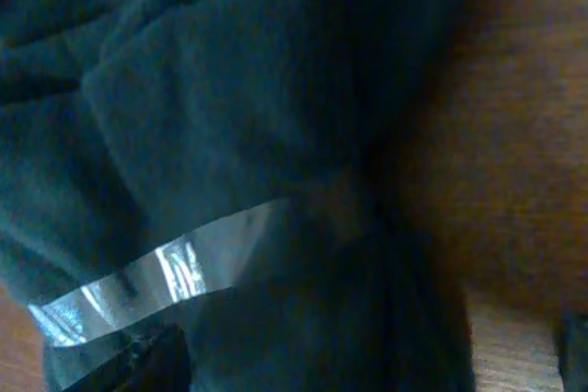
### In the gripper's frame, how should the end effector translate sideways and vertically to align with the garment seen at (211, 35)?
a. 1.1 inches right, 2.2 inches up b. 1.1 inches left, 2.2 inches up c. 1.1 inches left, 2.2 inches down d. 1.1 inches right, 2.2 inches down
b.

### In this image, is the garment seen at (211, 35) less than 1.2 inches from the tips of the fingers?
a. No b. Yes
a.

